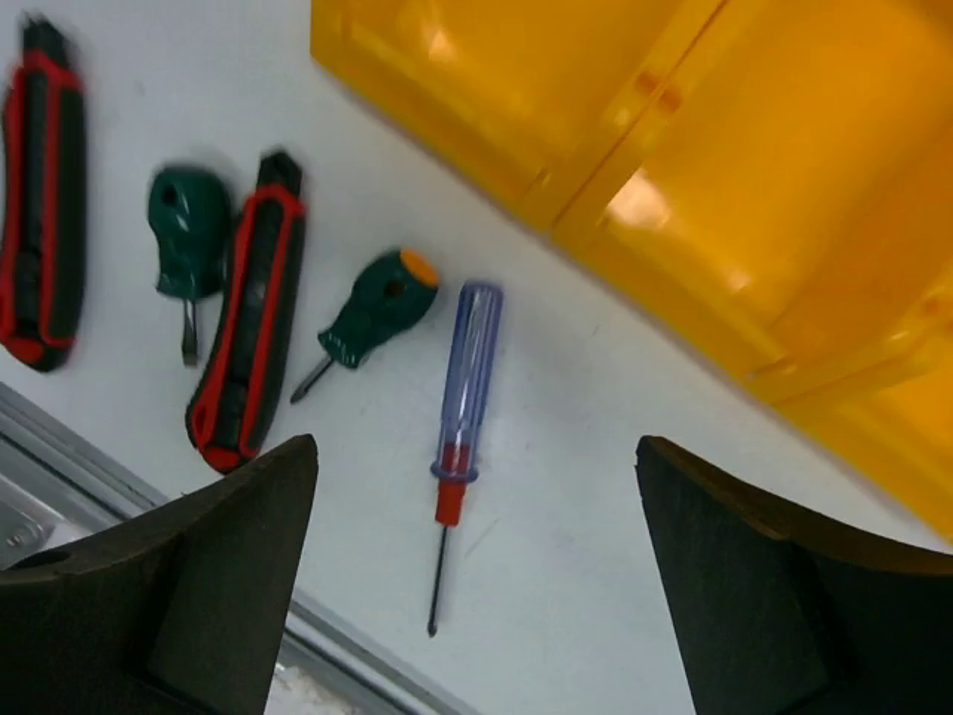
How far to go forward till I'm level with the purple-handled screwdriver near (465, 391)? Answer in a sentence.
Projected onto the approach axis, the distance from the fingertips to the purple-handled screwdriver near (465, 391) comes to 9.1 centimeters.
